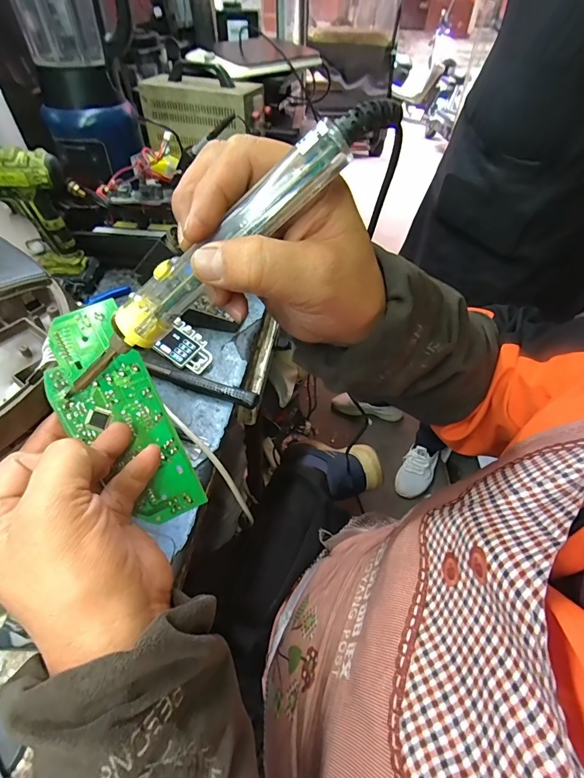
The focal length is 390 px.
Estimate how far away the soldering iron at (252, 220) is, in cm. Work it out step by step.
Edges: (68, 398), (400, 102)
Real size across the view ~ 22.4 cm
Size in pixels = sqrt((400 - 68)**2 + (398 - 102)**2) = 445 px
Depth = focal length * real size / size in pixels = 390 * 22.4 / 445 = 19.6 cm
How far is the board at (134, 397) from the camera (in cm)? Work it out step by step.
Edges: (64, 315), (163, 523)
Real size across the view ~ 15.7 cm
Size in pixels = sqrt((163 - 64)**2 + (523 - 315)**2) = 230 px
Depth = focal length * real size / size in pixels = 390 * 15.7 / 230 = 26.6 cm
